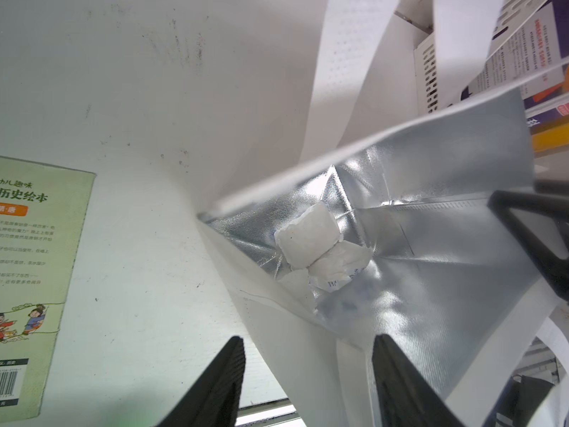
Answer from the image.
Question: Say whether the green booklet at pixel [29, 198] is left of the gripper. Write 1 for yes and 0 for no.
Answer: 1

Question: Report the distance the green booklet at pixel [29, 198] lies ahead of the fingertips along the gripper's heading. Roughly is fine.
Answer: 7 inches

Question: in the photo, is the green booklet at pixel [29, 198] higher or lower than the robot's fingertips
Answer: higher

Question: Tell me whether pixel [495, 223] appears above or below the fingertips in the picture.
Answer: above

